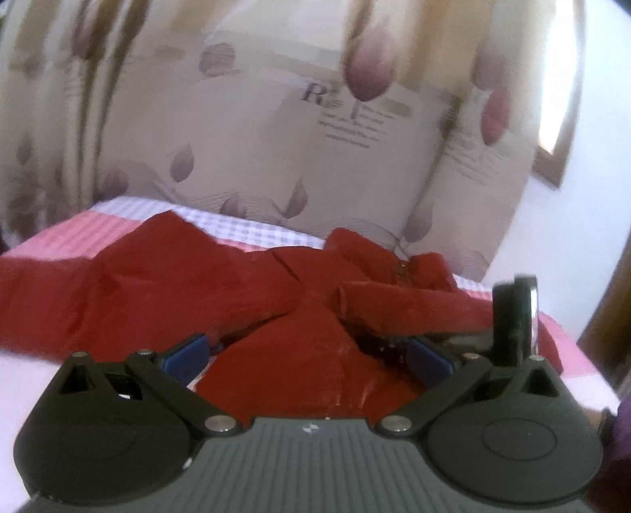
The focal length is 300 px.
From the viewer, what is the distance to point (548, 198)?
0.579 m

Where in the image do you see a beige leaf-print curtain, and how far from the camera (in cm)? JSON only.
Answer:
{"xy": [313, 117], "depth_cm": 52.6}

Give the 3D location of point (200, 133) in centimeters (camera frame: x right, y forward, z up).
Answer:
(-22.8, 53.9, 24.7)

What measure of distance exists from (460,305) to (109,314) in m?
0.429

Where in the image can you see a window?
[555,97]

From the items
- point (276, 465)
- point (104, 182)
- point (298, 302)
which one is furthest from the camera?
point (104, 182)

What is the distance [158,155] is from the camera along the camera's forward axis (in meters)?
0.547

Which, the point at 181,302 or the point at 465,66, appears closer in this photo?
the point at 181,302

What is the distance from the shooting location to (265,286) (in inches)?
13.20

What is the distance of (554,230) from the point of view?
61.3 cm

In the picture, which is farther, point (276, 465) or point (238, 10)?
point (238, 10)

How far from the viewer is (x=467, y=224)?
1.941 ft

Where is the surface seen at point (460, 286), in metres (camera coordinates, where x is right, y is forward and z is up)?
(0.305, 0.583, -0.061)

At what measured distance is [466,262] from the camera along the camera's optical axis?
0.635 meters

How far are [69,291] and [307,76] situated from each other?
20.18 inches

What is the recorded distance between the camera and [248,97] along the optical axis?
511mm

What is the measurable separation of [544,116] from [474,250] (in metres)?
0.369

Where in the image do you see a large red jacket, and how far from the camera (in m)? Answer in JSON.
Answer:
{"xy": [305, 339], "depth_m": 0.285}

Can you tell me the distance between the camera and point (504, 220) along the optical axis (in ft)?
1.940

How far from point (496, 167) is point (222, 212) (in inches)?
23.00
